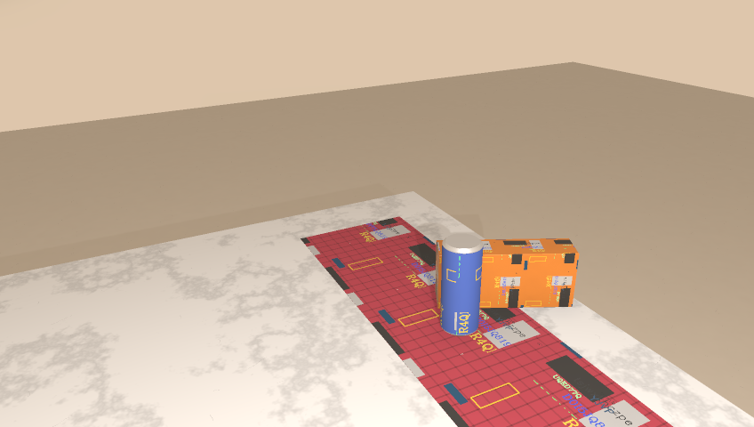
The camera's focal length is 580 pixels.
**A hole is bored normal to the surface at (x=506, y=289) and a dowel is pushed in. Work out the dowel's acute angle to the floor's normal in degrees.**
90

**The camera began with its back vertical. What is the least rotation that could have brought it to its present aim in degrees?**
24

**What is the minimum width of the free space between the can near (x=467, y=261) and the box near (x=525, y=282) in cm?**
1.8

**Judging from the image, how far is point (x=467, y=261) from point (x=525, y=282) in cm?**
14.1

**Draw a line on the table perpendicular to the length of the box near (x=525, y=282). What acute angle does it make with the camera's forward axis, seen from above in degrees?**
1

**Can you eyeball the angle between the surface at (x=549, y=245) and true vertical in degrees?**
90

